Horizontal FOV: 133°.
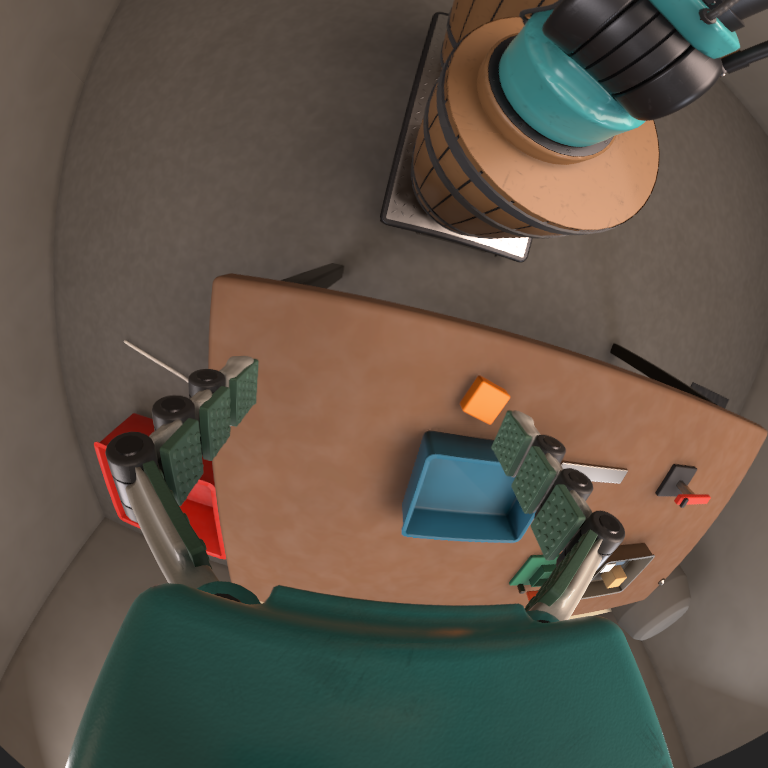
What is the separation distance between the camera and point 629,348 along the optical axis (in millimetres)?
1194

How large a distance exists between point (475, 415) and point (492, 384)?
43 millimetres

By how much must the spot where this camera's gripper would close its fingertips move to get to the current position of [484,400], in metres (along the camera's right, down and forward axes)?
(0.120, 0.009, 0.230)

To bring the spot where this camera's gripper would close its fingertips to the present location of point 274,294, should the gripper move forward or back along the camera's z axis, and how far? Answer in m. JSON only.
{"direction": "forward", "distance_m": 0.202}

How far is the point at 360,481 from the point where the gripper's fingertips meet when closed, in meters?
0.334

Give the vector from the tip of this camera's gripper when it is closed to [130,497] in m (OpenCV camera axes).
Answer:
(-0.063, 0.018, -0.087)

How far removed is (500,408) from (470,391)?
0.043 metres

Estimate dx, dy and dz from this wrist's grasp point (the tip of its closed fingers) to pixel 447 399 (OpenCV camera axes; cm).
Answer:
(7.9, 0.9, 25.4)

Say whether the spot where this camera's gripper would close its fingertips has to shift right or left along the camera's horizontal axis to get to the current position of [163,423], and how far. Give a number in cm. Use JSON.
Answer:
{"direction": "left", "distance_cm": 6.7}

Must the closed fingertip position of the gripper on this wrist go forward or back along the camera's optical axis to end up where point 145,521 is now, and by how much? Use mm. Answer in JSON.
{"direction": "back", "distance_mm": 91}

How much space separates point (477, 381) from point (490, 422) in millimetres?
55

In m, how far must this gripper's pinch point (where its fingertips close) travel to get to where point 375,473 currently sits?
0.322

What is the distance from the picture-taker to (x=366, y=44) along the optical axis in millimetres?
736

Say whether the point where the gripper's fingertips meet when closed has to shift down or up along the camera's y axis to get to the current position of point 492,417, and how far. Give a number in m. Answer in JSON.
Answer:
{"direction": "down", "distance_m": 0.031}

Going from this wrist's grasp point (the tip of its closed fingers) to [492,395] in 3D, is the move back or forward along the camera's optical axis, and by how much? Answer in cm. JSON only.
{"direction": "forward", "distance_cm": 22.7}

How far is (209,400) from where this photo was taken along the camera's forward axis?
101 millimetres

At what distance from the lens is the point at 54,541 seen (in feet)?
3.733

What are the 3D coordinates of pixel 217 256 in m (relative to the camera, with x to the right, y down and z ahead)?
(-0.620, -0.475, 1.063)

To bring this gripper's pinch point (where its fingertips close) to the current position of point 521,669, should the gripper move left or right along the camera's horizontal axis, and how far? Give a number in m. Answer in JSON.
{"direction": "right", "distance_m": 0.020}

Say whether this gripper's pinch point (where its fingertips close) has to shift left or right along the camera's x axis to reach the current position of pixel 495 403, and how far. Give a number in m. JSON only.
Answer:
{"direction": "right", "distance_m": 0.134}
